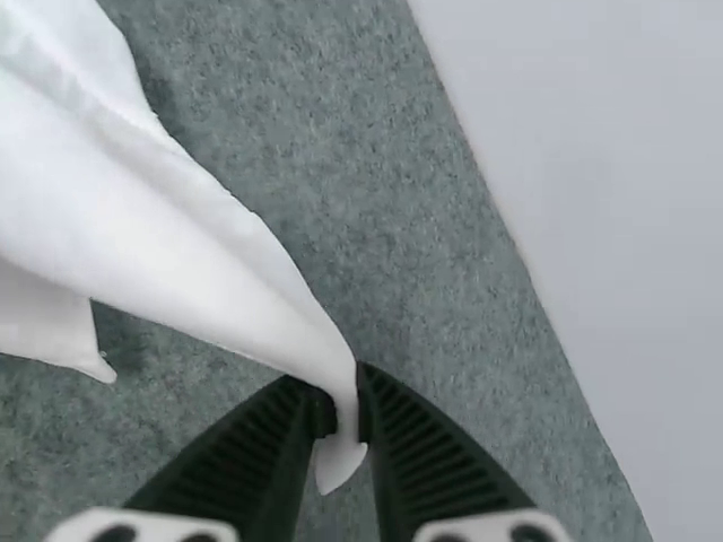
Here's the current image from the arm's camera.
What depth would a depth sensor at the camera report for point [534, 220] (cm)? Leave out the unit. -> 35.0
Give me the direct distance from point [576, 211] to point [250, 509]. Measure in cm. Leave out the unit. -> 29.6
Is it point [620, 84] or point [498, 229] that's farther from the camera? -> point [498, 229]
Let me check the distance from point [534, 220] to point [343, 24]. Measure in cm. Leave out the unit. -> 17.6
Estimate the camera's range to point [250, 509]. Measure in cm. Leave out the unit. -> 8.1
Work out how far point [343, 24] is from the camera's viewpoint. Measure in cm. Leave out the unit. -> 29.3
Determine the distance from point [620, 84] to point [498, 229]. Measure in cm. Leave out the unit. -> 12.7
